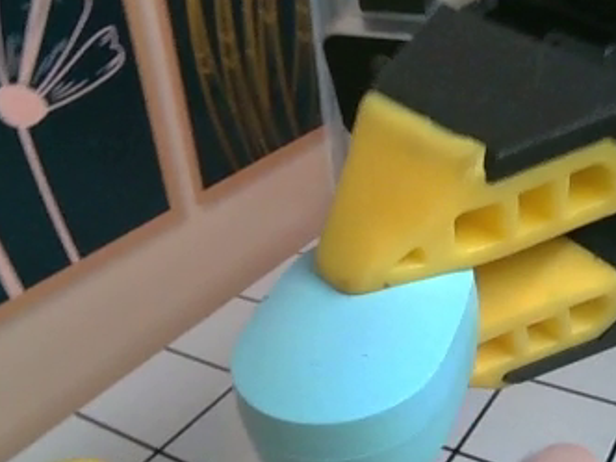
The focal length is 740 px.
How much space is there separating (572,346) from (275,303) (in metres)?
0.074

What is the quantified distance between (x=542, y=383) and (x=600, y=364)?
0.055 m

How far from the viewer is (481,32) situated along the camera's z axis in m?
0.152

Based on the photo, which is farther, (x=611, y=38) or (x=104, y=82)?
(x=104, y=82)

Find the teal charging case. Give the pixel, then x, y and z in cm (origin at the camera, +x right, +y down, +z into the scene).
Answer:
(357,381), at (0.8, 2.5, 12.1)

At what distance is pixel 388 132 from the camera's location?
5.50 inches

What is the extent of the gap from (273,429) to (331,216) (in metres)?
0.045

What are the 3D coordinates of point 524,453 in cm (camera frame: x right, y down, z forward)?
(15.4, 15.9, 50.9)

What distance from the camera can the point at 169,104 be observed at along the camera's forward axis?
675 millimetres

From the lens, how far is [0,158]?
0.556 m

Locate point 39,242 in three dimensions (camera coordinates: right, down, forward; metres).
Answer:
(-0.205, 0.009, 0.592)

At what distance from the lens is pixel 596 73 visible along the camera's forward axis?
0.134 m

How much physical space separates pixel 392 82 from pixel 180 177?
0.570 metres

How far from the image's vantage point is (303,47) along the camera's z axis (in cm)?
81.5

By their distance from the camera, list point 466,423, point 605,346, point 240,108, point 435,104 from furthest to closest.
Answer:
point 240,108
point 466,423
point 605,346
point 435,104

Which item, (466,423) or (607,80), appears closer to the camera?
(607,80)

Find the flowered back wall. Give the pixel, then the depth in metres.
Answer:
(8, 60), 0.548 metres

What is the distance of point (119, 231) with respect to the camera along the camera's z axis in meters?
0.653

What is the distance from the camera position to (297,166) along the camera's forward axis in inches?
33.17
